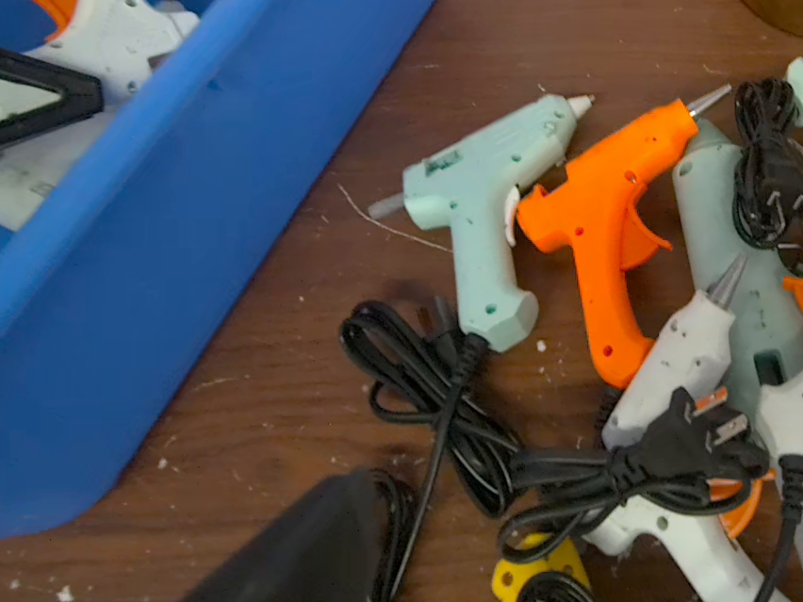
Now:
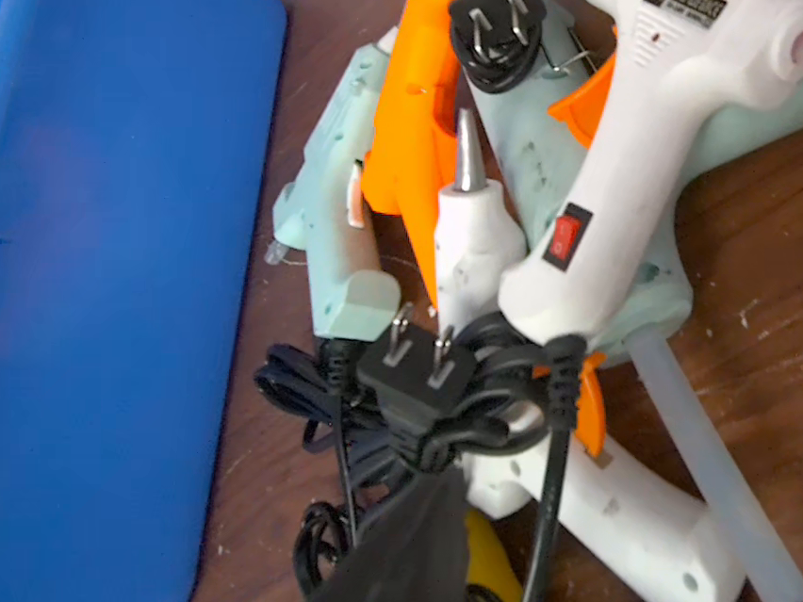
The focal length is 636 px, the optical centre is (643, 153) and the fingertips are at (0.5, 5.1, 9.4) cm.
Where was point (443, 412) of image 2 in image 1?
[689, 468]
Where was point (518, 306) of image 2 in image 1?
[783, 422]
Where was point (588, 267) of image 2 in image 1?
out of view
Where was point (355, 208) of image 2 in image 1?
[510, 226]
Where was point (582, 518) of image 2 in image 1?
[719, 584]
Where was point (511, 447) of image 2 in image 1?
[694, 509]
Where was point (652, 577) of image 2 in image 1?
out of view
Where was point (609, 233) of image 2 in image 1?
out of view
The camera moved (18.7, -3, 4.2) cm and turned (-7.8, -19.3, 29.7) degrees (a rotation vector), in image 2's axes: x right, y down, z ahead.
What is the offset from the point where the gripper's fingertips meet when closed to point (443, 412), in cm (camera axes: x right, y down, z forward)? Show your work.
Match in image 1: (689, 468)
Lens distortion: small
Corrected for the turn = (689, 468) rotated by (7.8, 19.3, -29.7) degrees = (1046, 277)
Disparity in x = 1046 - 443 = 603 px
Pixels from centre = 1046 - 643 = 403 px
Depth = (focal length * move right - pixels from centre * move ahead) / disparity = (636 * 18.7 - 403 * 4.2) / 603 = (11893.2 - 1692.6) / 603 = 10200.6 / 603 = 16.9 cm
Right of the camera: about -5.3 cm
Down from the camera: about 6.5 cm
Offset = (right, down, depth) - fingertips = (-5.3, 6.5, 16.9) - (0.5, 5.1, 9.4) = (-5.8, 1.4, 7.5) cm
Would closing now pinch that exact spot? no
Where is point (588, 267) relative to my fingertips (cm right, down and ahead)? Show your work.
Match in image 1: out of view, so can't triangulate
Estimated depth: about 17.0 cm
Right of the camera: about -1.5 cm
Down from the camera: about 2.8 cm
Offset = (right, down, depth) - fingertips = (-1.5, 2.8, 17.0) - (0.5, 5.1, 9.4) = (-2.0, -2.3, 7.6) cm
Would closing now pinch that exact spot? no
